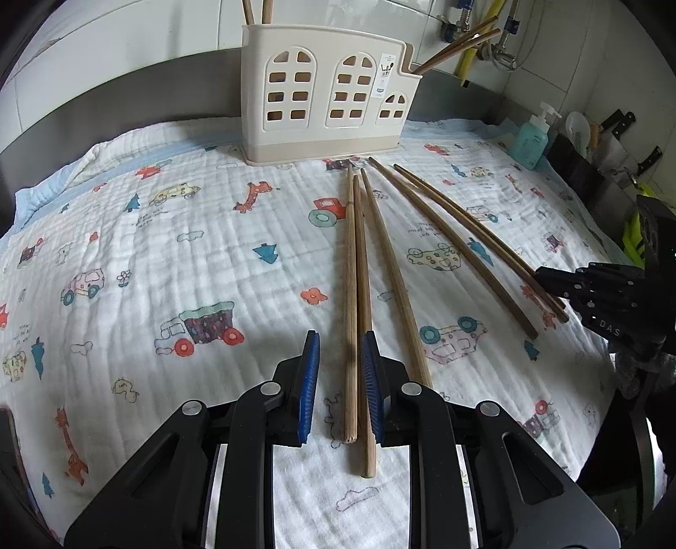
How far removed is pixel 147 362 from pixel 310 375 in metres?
0.099

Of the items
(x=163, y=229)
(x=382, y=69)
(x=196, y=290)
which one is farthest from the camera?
(x=382, y=69)

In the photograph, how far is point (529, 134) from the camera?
0.374 m

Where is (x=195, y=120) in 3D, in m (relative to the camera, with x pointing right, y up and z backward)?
(-0.184, 0.193, -0.250)

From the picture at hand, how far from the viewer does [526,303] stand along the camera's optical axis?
0.182 m

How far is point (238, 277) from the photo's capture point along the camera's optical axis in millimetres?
155

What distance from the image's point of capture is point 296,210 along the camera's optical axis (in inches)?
7.91

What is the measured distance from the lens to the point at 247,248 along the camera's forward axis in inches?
6.67

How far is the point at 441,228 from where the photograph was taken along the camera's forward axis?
0.699 ft

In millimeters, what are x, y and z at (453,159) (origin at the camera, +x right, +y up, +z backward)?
(164, 165, -327)

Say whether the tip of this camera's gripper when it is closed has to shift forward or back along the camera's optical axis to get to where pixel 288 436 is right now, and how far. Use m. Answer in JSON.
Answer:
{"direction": "back", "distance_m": 0.067}

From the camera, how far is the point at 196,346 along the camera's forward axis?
0.123 meters

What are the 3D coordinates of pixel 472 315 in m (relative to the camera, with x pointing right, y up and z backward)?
(0.093, -0.030, -0.166)

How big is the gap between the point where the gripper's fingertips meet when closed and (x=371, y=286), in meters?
0.049

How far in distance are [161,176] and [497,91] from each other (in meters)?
0.727

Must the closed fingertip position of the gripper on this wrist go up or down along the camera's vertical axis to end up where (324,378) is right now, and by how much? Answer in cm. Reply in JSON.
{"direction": "down", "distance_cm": 2.0}

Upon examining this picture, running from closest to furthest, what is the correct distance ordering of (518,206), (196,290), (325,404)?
(325,404) < (196,290) < (518,206)

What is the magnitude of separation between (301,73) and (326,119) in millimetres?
58

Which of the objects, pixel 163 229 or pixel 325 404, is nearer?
pixel 325 404

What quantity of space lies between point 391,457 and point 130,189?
309 mm

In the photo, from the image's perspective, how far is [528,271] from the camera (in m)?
0.203

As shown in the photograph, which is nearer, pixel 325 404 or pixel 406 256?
pixel 325 404

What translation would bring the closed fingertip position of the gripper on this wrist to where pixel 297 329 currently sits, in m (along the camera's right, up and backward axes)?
(-0.024, 0.004, -0.012)

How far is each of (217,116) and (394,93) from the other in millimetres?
225

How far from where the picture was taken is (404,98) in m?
0.241

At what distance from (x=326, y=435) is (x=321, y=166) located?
0.233 metres

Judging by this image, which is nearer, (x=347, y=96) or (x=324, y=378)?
(x=324, y=378)
